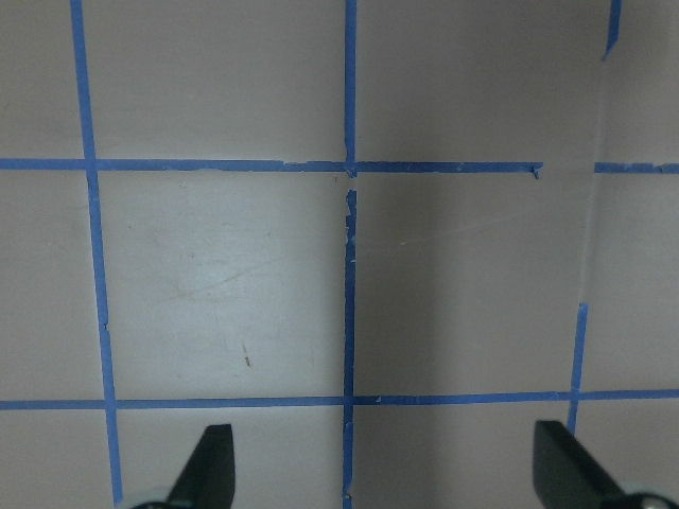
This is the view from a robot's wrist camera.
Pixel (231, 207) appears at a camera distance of 46.7 centimetres.
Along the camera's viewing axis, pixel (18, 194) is 45.4 centimetres out.
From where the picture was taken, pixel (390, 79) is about 45.3 centimetres away.
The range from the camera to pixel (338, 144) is 46.1 centimetres.
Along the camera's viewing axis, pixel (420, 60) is 45.1 centimetres out.
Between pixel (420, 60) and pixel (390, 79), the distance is 3.1 centimetres.
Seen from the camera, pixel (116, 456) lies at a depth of 51.0 centimetres.
